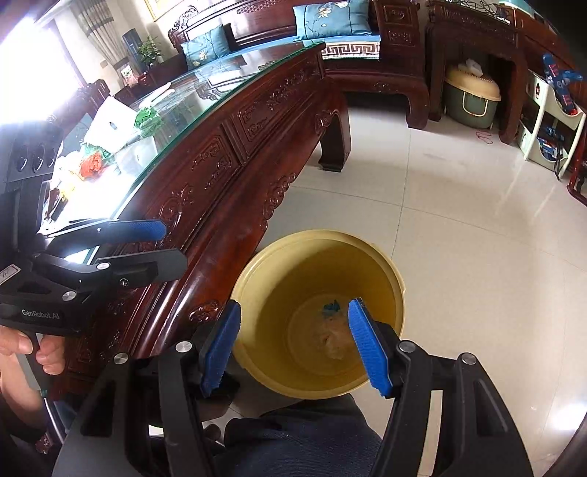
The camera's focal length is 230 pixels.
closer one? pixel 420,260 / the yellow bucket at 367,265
the yellow bucket at 367,265

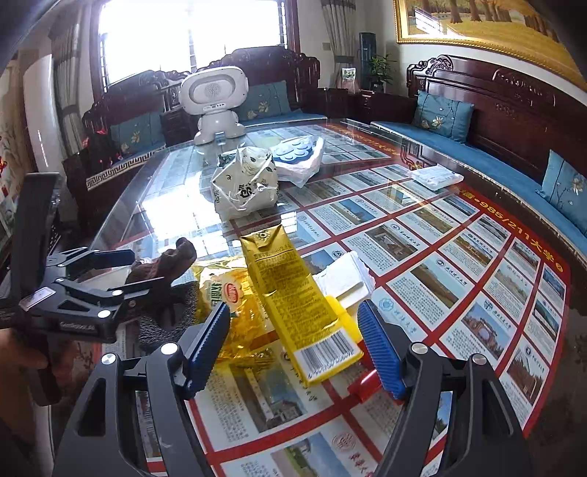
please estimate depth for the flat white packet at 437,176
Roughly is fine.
381 millimetres

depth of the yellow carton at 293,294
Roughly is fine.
147 millimetres

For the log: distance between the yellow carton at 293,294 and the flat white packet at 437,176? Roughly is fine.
419 millimetres

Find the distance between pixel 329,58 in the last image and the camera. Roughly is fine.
1644 millimetres

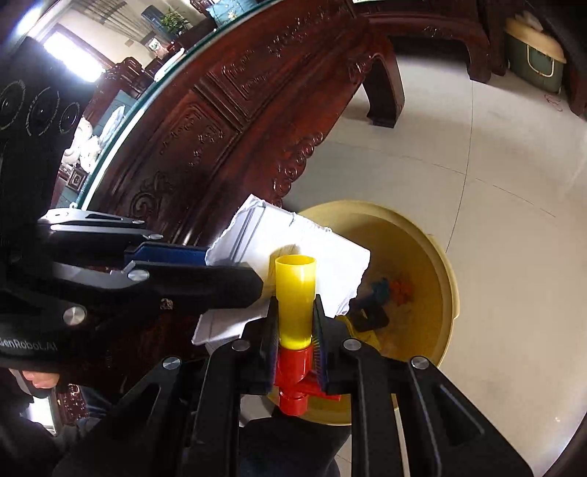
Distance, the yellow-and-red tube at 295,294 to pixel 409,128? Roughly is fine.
736 millimetres

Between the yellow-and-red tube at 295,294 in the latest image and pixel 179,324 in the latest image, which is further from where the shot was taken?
pixel 179,324 in the latest image

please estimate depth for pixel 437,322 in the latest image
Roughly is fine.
218 millimetres

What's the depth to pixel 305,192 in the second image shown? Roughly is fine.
377 millimetres

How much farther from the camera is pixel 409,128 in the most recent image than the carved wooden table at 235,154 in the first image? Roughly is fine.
231 millimetres

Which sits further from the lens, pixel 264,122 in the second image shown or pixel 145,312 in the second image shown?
pixel 264,122 in the second image shown

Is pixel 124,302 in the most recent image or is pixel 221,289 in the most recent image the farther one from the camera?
pixel 221,289 in the most recent image

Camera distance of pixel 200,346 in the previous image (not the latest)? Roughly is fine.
75 millimetres

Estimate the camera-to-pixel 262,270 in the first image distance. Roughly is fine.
426 millimetres

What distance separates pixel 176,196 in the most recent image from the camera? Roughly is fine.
243 millimetres

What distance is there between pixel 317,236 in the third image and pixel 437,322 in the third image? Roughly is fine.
213 millimetres

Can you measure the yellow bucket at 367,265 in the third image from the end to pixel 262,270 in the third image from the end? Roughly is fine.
203 millimetres

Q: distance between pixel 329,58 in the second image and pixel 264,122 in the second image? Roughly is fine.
1137 millimetres

